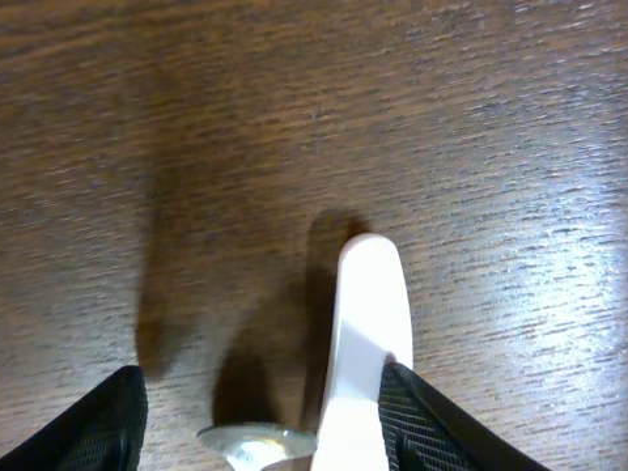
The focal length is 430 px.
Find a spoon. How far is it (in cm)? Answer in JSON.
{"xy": [257, 445], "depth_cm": 10.4}
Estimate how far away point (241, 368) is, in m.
0.10
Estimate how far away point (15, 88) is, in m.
0.08
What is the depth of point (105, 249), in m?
0.09
